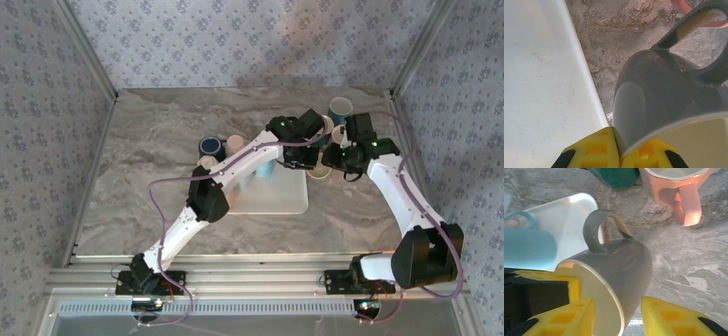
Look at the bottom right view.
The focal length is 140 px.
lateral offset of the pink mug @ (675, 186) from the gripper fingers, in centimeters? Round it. 5 cm right
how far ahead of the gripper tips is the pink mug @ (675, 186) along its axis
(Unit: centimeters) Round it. roughly 7 cm
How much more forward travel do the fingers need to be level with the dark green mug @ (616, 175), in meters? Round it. roughly 0.14 m
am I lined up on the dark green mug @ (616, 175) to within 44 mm no
